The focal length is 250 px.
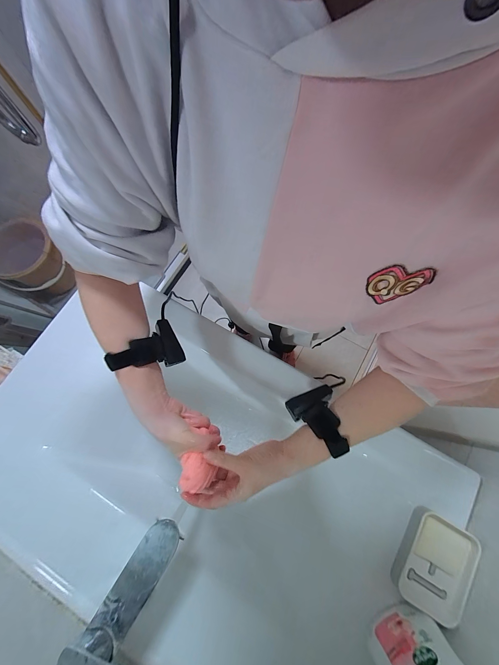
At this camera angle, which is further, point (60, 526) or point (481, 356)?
point (60, 526)

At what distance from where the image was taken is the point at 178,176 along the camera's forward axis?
217 mm

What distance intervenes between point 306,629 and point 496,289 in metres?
0.553

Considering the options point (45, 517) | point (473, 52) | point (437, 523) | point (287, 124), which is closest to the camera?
point (473, 52)

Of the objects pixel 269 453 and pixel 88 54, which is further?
pixel 269 453

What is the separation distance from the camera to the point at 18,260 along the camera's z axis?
130.7 cm

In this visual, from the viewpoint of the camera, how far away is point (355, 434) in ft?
1.000

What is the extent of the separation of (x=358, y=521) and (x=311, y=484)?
3.79 inches

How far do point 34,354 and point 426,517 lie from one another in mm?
723

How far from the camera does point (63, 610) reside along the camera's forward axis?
14.44 inches

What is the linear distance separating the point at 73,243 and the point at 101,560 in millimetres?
502

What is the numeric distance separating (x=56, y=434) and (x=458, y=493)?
2.346 feet

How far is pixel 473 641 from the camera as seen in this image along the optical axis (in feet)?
1.050

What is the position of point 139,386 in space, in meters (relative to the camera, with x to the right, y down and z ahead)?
(-0.142, 0.069, 0.326)

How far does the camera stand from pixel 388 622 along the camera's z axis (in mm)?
348

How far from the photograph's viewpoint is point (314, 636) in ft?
1.284

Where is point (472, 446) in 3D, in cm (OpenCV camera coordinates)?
(40.5, 20.7, 45.7)

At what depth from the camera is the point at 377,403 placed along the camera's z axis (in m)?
0.303

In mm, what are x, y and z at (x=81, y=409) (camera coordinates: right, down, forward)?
(-341, 156, 513)

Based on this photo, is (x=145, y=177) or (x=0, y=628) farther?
(x=0, y=628)

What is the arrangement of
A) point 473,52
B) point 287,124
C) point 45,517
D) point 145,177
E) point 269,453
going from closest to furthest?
point 473,52
point 287,124
point 145,177
point 269,453
point 45,517

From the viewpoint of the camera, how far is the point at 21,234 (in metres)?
1.338

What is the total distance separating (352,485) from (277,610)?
236mm
